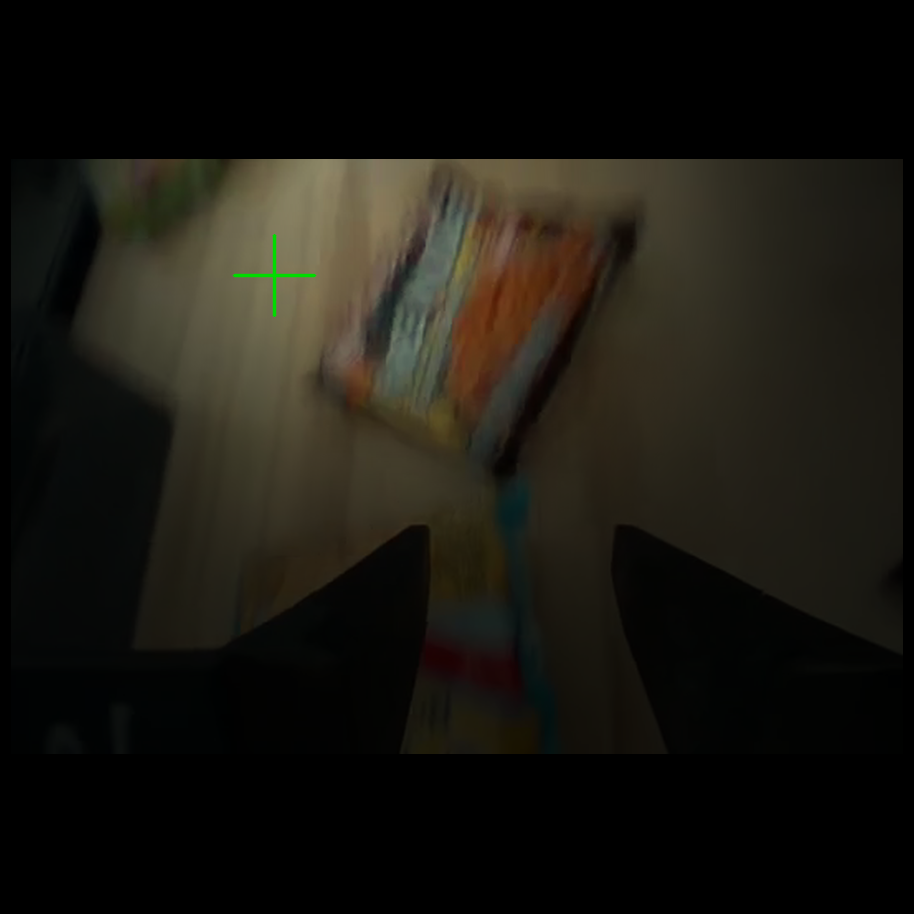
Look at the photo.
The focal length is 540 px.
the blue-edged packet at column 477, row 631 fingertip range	6.8 cm.
